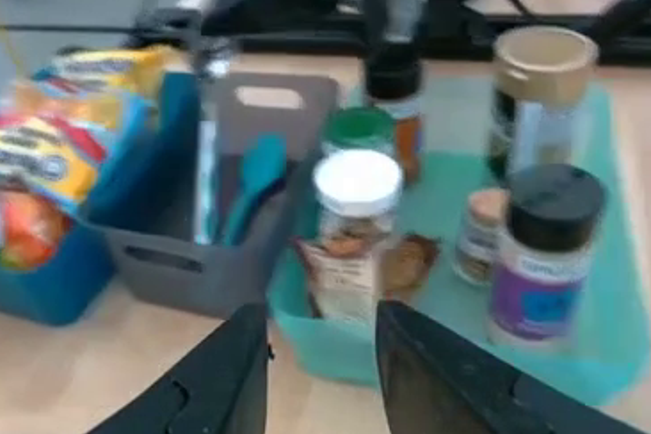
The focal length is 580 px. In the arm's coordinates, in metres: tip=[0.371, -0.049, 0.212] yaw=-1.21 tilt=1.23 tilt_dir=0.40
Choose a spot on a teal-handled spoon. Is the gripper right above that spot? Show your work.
Teal-handled spoon: at (255, 187)
Where the gripper would land: below the picture
Gap right in the picture ≈ -0.036 m
Gap up in the picture ≈ 0.306 m
Picture right, in the arm's axes = (cos(yaw), sin(yaw)) = (cos(-1.21), sin(-1.21)) = (0.353, -0.936)
Picture up, in the arm's axes = (-sin(yaw), cos(yaw)) = (0.936, 0.353)
Move = gap right · picture right + gap up · picture up = -0.036 · (0.353, -0.936) + 0.306 · (0.936, 0.353) = (0.274, 0.142) m
Target = tip + move = (0.371, -0.049) + (0.274, 0.142) = (0.645, 0.093) m
Distance to move = √(0.274² + 0.142²) = 0.309 m
Lined up (within 0.02 m)? 0.309 ≥ 0.02, so no
